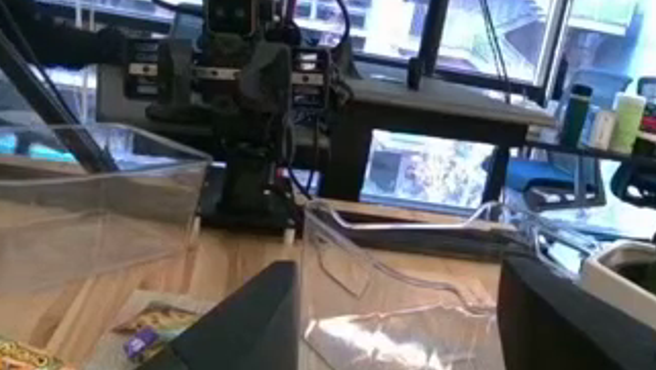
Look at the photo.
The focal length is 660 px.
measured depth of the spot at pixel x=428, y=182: 3.3 meters
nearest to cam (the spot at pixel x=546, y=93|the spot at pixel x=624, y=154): the spot at pixel x=624, y=154
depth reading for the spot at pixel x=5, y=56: 0.7 meters
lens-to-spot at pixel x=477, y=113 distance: 1.1 meters
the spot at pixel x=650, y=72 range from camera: 3.7 meters
